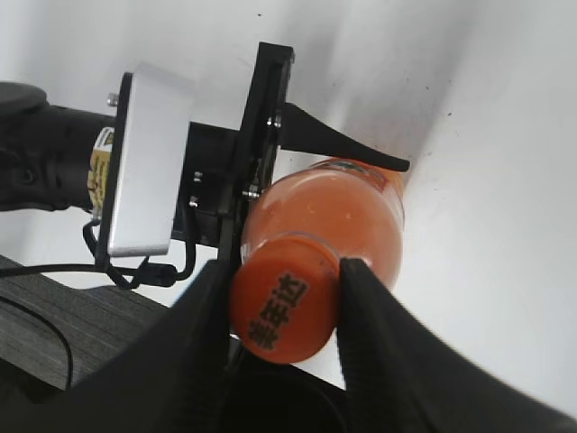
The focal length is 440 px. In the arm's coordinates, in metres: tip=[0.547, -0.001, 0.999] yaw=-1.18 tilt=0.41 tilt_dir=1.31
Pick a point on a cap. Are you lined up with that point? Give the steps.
Cap: at (284, 306)
Spot straight below the gripper: (286, 293)
Error right in the picture ≈ 0.005 m
Error up in the picture ≈ 0.003 m
Picture right, in the arm's axes = (cos(yaw), sin(yaw)) = (cos(-1.18), sin(-1.18)) = (0.381, -0.925)
Picture up, in the arm's axes = (-sin(yaw), cos(yaw)) = (0.925, 0.381)
Move = error right × picture right + error up × picture up = 0.005 × (0.381, -0.925) + 0.003 × (0.925, 0.381) = (0.005, -0.003) m
Goal = tip + move = (0.547, -0.001) + (0.005, -0.003) = (0.552, -0.004) m
Length of the move = √(0.005² + (-0.003)²) = 0.006 m
Lined up (within 0.02 m)? 0.006 < 0.02, so yes
